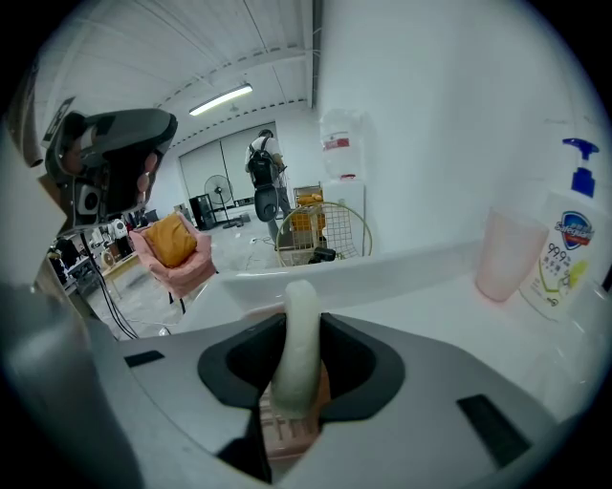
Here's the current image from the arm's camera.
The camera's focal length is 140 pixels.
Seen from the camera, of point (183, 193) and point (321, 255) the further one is point (183, 193).
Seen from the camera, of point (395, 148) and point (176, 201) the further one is point (176, 201).
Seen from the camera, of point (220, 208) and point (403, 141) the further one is point (220, 208).
